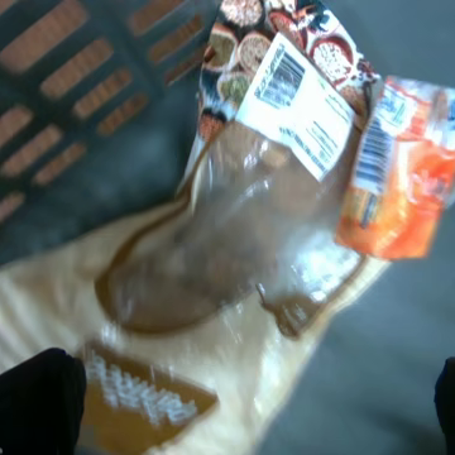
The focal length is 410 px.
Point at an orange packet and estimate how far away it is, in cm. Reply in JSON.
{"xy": [420, 130], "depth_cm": 15.9}
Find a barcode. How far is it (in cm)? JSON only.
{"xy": [276, 95], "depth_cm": 15.4}
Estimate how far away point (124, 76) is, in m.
0.159
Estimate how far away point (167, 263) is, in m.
0.173
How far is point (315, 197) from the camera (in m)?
0.175
